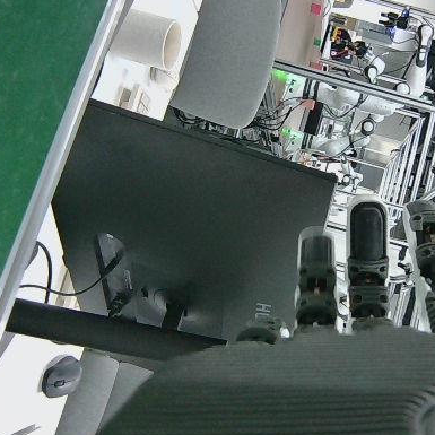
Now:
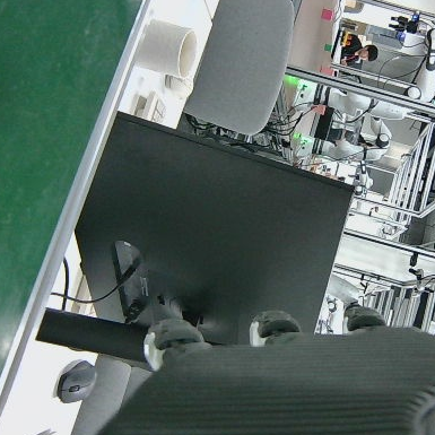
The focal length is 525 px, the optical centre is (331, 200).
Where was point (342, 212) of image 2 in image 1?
[325, 203]
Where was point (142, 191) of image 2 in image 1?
[124, 182]
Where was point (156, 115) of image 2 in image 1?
[141, 108]
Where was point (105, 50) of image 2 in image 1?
[75, 31]
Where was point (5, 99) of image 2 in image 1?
out of view
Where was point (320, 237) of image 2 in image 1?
[304, 228]
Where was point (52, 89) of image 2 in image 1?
[18, 69]
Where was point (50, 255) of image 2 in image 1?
[20, 240]
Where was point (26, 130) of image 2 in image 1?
out of view
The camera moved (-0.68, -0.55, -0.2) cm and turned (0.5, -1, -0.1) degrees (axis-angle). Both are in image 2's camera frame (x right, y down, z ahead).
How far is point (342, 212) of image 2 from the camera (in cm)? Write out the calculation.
In image 1: (325, 203)
Lens distortion: small
With the camera's turn undone = (325, 203) rotated by (-0.5, 1, 0.1) degrees = (334, 208)
Parallax in x = 334 - 342 = -8 px, too small to triangulate
Estimated depth: about 51.4 cm
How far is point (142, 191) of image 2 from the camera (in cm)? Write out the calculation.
In image 1: (124, 182)
Lens distortion: small
With the camera's turn undone = (124, 182) rotated by (-0.5, 1, 0.1) degrees = (135, 186)
Parallax in x = 135 - 142 = -7 px, too small to triangulate
Estimated depth: about 56.2 cm
